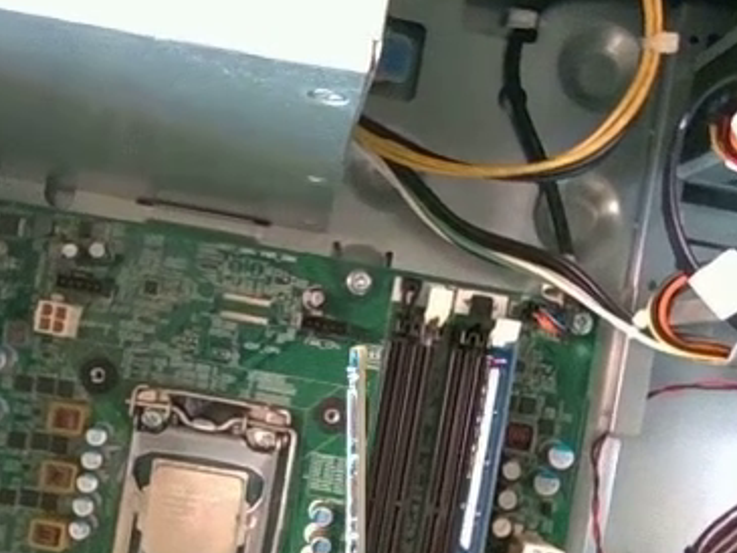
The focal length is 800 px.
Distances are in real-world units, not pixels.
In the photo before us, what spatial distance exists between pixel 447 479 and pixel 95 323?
0.122 metres

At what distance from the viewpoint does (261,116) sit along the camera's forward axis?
0.487 feet

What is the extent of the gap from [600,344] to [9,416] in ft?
0.645

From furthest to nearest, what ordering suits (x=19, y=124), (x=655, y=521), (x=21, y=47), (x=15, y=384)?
(x=655, y=521) → (x=15, y=384) → (x=19, y=124) → (x=21, y=47)

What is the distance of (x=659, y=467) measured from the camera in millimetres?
278

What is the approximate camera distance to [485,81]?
28.2 centimetres

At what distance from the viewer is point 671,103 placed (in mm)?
283

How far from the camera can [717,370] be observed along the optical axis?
0.281m

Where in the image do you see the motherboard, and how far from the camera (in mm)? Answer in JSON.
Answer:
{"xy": [9, 408], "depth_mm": 244}

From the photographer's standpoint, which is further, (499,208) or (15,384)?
(499,208)

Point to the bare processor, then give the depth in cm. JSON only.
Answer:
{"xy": [194, 513], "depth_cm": 24.0}

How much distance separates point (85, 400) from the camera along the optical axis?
0.806 feet

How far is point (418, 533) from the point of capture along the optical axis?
0.247 m

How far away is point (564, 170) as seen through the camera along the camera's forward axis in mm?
226

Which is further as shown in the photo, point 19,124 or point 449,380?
point 449,380

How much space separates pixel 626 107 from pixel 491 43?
0.080m

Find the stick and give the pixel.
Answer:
(358, 509)

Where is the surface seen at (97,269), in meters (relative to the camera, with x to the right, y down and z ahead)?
(-0.086, -0.002, 0.251)

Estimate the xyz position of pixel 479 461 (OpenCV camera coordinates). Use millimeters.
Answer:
(33, 55, 236)

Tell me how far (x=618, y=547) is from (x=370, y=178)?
6.02 inches
